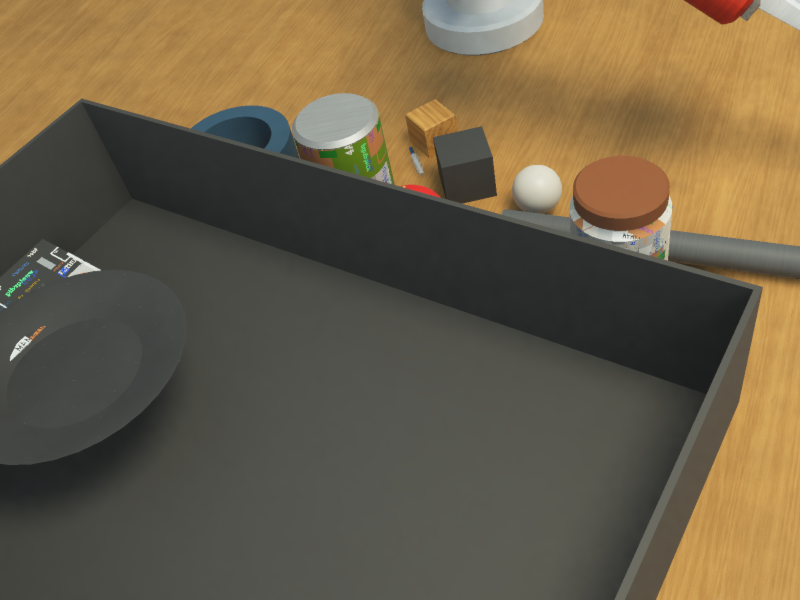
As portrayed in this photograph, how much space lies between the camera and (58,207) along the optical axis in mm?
799

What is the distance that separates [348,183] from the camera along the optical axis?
659 mm

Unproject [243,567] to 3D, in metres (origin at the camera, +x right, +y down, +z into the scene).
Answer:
(-0.105, 0.179, 0.582)

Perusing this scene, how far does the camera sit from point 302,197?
706 mm

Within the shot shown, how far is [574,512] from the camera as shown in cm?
56.9

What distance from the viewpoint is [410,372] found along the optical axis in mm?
668

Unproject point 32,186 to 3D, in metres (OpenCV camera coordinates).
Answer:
(-0.324, -0.100, 0.769)

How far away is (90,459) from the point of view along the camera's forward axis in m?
0.663

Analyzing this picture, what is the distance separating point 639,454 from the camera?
0.589m

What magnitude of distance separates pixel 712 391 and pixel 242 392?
0.360m

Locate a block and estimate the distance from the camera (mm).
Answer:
(465,165), 759 mm

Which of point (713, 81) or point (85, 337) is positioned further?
point (713, 81)

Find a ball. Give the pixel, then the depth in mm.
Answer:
[537,189], 733 mm

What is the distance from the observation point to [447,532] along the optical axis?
57.4 centimetres

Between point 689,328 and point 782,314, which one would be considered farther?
point 782,314

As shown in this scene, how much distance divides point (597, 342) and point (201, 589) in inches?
12.77

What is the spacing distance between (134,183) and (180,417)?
0.280m

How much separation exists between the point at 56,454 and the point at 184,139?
29.3 centimetres

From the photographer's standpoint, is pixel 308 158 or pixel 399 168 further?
pixel 399 168
